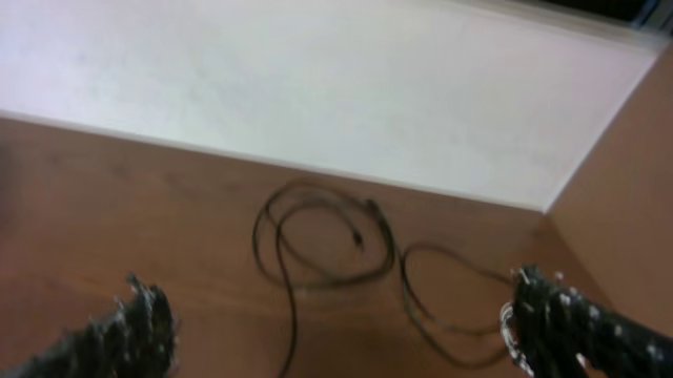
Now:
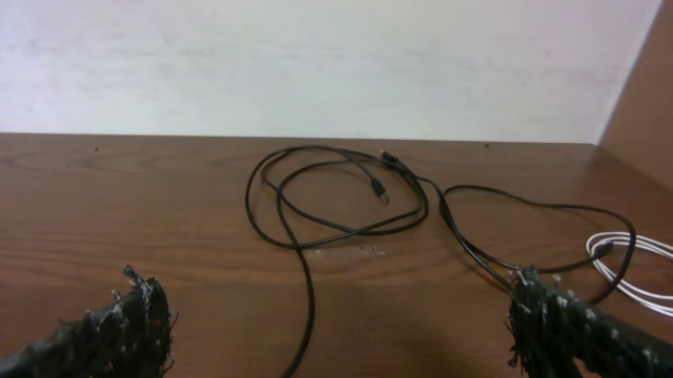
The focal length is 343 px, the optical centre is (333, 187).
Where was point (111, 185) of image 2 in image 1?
[141, 199]
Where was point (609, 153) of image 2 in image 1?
[551, 225]
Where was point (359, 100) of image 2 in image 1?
[356, 147]
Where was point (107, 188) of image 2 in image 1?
[137, 202]
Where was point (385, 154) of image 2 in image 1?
[370, 202]
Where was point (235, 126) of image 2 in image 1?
[246, 150]
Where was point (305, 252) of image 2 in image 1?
[294, 291]
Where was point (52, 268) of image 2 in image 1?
[101, 278]
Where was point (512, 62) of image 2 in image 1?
[489, 140]
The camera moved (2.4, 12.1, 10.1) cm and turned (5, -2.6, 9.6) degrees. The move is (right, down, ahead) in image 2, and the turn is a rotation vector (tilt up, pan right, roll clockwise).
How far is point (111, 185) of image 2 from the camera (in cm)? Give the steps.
Match in image 1: (141, 199)
Lens distortion: small
Without the rotation = (141, 199) rotated by (-5, 2.6, -9.6) degrees = (166, 259)
Disparity in y = 259 - 185 = 74 px
Pixels from centre = 259 - 187 = 72 px
Depth = (focal length × move down - pixels from centre × move ahead) / disparity = (343 × 12.1 - 72 × 10.1) / 74 = (4150.3 - 727.2) / 74 = 3423.1 / 74 = 46.3 cm
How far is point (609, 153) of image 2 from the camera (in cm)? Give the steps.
Match in image 1: (551, 225)
Lens distortion: small
Without the rotation = (551, 225) rotated by (-5, 2.6, -9.6) degrees = (582, 217)
Disparity in y = 217 - 153 = 64 px
Pixels from centre = 217 - 187 = 30 px
Depth = (focal length × move down - pixels from centre × move ahead) / disparity = (343 × 12.1 - 30 × 10.1) / 64 = (4150.3 - 303) / 64 = 3847.3 / 64 = 60.1 cm
